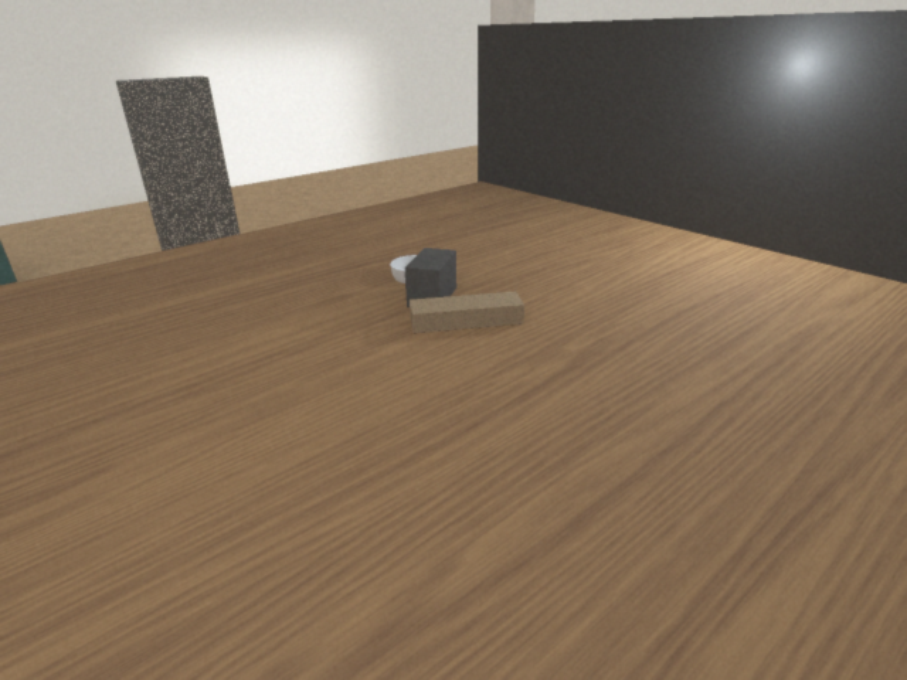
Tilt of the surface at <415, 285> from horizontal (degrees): 90°
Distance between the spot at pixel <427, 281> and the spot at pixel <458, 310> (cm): 8 cm
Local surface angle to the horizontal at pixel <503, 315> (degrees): 90°
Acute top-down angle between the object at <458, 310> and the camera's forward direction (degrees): 82°
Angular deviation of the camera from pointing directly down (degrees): 62°
